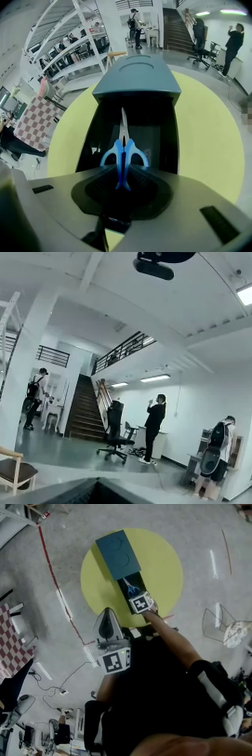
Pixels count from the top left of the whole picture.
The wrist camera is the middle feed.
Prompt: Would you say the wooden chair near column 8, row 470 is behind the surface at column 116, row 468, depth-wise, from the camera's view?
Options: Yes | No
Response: No

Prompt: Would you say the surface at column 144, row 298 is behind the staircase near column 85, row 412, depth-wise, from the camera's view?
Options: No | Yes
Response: No

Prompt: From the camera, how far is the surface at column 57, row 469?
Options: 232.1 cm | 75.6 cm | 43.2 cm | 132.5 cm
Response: 132.5 cm

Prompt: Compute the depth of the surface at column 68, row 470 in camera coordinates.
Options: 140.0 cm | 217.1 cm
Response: 140.0 cm

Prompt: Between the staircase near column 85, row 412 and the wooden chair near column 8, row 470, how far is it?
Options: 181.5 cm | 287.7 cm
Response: 287.7 cm

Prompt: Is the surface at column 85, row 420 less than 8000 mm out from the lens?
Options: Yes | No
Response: Yes

